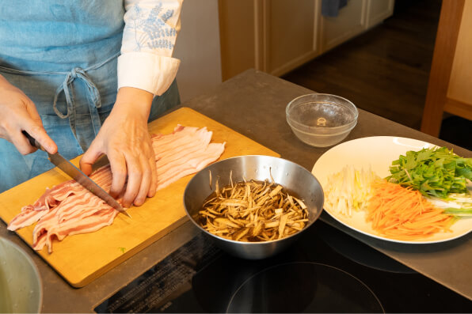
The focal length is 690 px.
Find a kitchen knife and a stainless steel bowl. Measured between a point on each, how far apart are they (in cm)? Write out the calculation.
Kitchen knife: pixel (78, 175), depth ≈ 103.0 cm
Stainless steel bowl: pixel (261, 173), depth ≈ 102.4 cm
Difference across the image ≈ 27.4 cm
Depth difference = 103.0 - 102.4 = 0.6 cm
Distance = √(difference across the image² + depth difference²) = √(27.4² + 0.6²) = 27.4 cm
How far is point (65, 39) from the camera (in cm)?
112.8
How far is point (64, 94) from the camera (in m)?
1.185
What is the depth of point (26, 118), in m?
1.019
